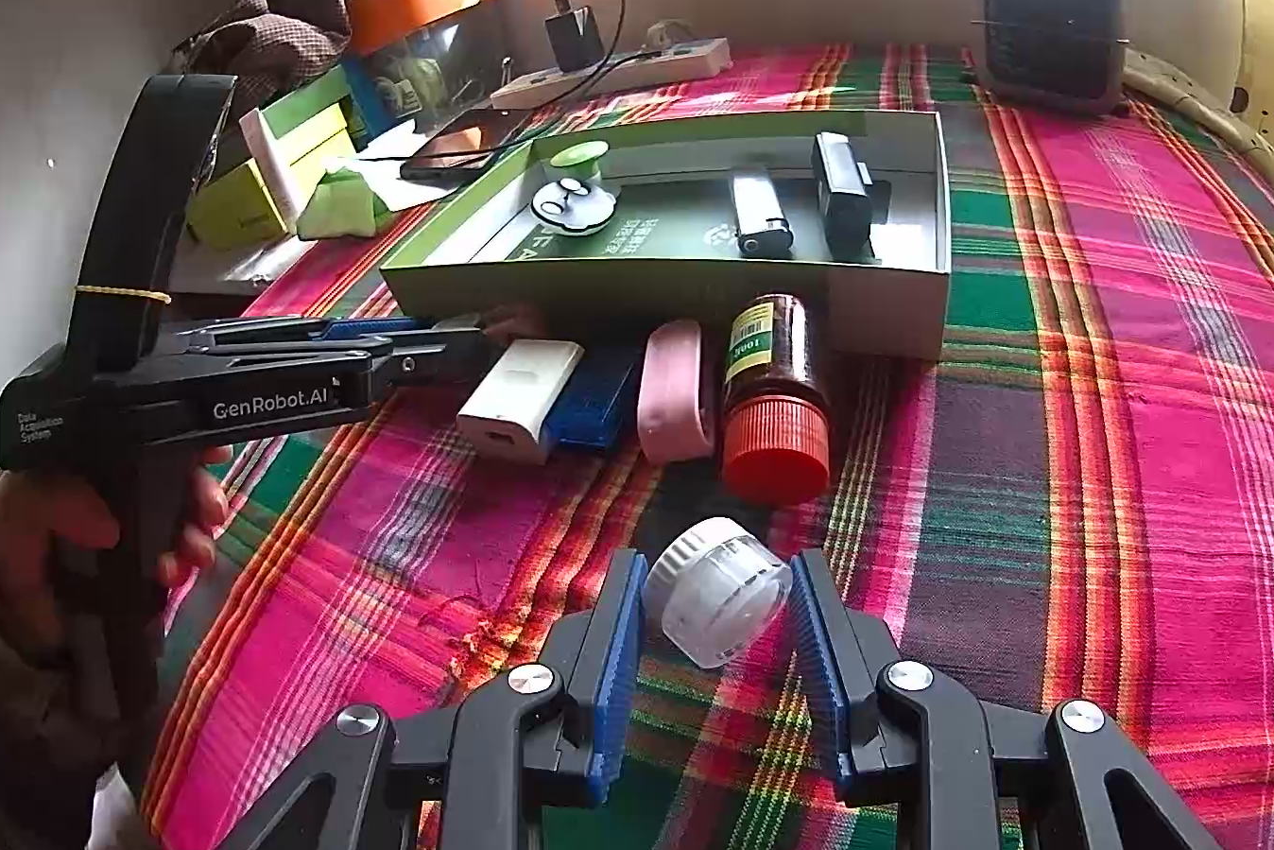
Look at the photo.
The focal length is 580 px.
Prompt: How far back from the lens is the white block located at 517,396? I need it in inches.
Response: 7 in

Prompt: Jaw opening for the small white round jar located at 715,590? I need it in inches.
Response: 1 in

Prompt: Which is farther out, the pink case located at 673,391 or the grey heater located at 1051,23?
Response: the grey heater

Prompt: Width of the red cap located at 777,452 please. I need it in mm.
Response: 26 mm

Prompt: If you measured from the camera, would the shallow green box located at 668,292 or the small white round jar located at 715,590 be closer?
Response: the small white round jar

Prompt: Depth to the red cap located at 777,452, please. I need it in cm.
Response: 14 cm

